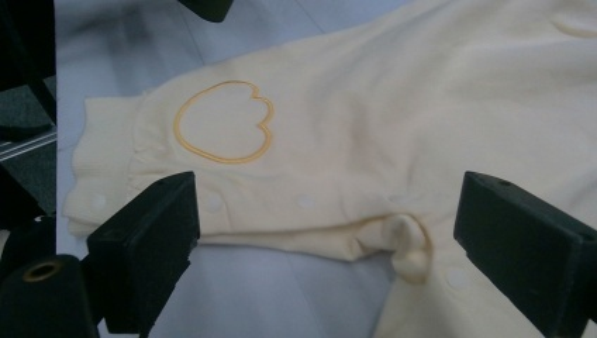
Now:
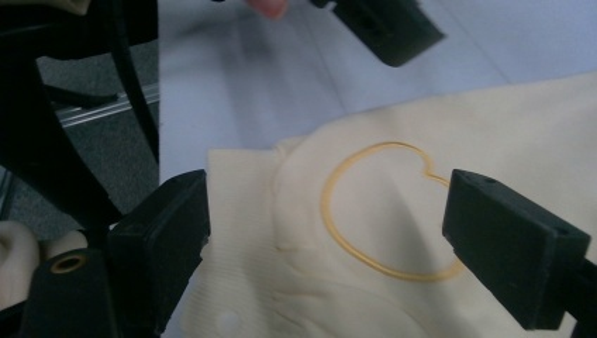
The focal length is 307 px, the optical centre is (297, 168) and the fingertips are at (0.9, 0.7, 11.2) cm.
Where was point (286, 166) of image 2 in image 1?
[146, 101]
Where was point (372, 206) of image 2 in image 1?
[211, 122]
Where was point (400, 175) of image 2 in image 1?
[234, 101]
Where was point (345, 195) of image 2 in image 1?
[191, 117]
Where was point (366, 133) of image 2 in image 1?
[212, 77]
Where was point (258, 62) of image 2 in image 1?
[139, 45]
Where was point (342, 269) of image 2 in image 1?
[186, 162]
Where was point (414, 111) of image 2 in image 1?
[250, 59]
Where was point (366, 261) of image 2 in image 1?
[203, 155]
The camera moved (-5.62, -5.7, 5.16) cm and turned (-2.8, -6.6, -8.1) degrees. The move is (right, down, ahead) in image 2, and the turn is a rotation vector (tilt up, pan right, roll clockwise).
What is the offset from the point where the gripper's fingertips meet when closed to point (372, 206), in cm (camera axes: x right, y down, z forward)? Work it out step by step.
In image 1: (211, 122)
Lens distortion: small
Corrected for the turn = (211, 122) rotated by (2.8, 6.6, 8.1) degrees = (256, 99)
Disparity in x = 256 - 372 = -116 px
Pixels from centre = 256 - 297 = -41 px
Depth = (focal length * move right - pixels from centre * move ahead) / disparity = (307 * (-5.62) - (-41) * 5.16) / (-116) = (-1725.34 - (-211.56)) / (-116) = -1513.78 / (-116) = 13.0 cm
Right of the camera = (x - centre x) * depth / focal length = (372 - 297) * 13.0 / 307 = 3.2 cm
Down from the camera = (y - centre y) * depth / focal length = (206 - 168) * 13.0 / 307 = 1.6 cm
From the fingertips = (right, down, depth) - fingertips = (3.2, 1.6, 13.0) - (0.9, 0.7, 11.2) = (2.3, 0.9, 1.8) cm
Would closing now pinch that exact spot? maybe
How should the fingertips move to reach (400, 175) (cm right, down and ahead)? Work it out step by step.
In image 1: (234, 101)
Lens distortion: small
Corrected for the turn = (234, 101) rotated by (2.8, 6.6, 8.1) degrees = (281, 81)
Disparity in x = 281 - 400 = -119 px
Pixels from centre = 281 - 297 = -16 px
Depth = (focal length * move right - pixels from centre * move ahead) / disparity = (307 * (-5.62) - (-16) * 5.16) / (-119) = (-1725.34 - (-82.56)) / (-119) = -1642.78 / (-119) = 13.8 cm
Right of the camera = (x - centre x) * depth / focal length = (400 - 297) * 13.8 / 307 = 4.6 cm
Down from the camera = (y - centre y) * depth / focal length = (175 - 168) * 13.8 / 307 = 0.3 cm
From the fingertips = (right, down, depth) - fingertips = (4.6, 0.3, 13.8) - (0.9, 0.7, 11.2) = (3.7, -0.4, 2.6) cm
Would closing now pinch that exact spot? no
